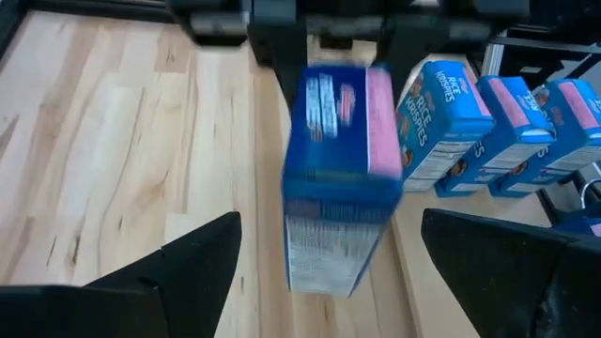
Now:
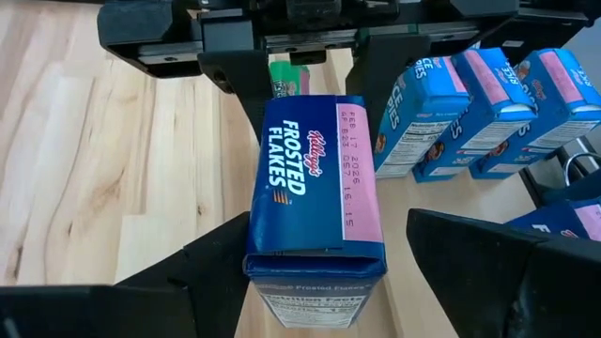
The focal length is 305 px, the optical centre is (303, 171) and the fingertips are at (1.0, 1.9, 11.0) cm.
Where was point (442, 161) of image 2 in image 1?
[465, 178]
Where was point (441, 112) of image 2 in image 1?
[467, 133]
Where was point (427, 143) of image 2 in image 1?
[452, 160]
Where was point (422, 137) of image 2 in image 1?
[447, 155]
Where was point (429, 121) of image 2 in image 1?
[455, 140]
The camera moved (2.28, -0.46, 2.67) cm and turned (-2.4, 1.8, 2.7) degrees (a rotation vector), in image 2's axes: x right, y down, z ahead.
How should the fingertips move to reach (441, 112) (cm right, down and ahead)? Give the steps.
In image 1: (467, 133)
Lens distortion: small
Without the rotation = (467, 133) rotated by (2.4, -1.8, -2.7) degrees = (454, 113)
Shift in x = 454 - 441 = 13 px
Pixels from centre = 454 - 303 = 151 px
Depth = (focal length × move right - pixels from centre × move ahead) / shift = (305 × 2.28 - 151 × 2.67) / 13 = (695.4 - 403.17) / 13 = 292.23 / 13 = 22.5 cm
Right of the camera = (x - centre x) × depth / focal length = (441 - 303) × 22.5 / 305 = 10.2 cm
Down from the camera = (y - centre y) × depth / focal length = (112 - 171) × 22.5 / 305 = -4.4 cm
From the fingertips = (right, down, depth) - fingertips = (10.2, -4.4, 22.5) - (1.0, 1.9, 11.0) = (9.2, -6.3, 11.5) cm
Would the fingertips close on that exact spot? no
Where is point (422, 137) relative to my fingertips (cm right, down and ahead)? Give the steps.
In image 1: (447, 155)
Lens distortion: small
Without the rotation = (447, 155) rotated by (2.4, -1.8, -2.7) degrees = (435, 136)
Shift in x = 435 - 422 = 13 px
Pixels from centre = 435 - 303 = 132 px
Depth = (focal length × move right - pixels from centre × move ahead) / shift = (305 × 2.28 - 132 × 2.67) / 13 = (695.4 - 352.44) / 13 = 342.96 / 13 = 26.4 cm
Right of the camera = (x - centre x) × depth / focal length = (422 - 303) × 26.4 / 305 = 10.3 cm
Down from the camera = (y - centre y) × depth / focal length = (137 - 171) × 26.4 / 305 = -2.9 cm
From the fingertips = (right, down, depth) - fingertips = (10.3, -2.9, 26.4) - (1.0, 1.9, 11.0) = (9.3, -4.8, 15.4) cm
Would the fingertips close on that exact spot? no
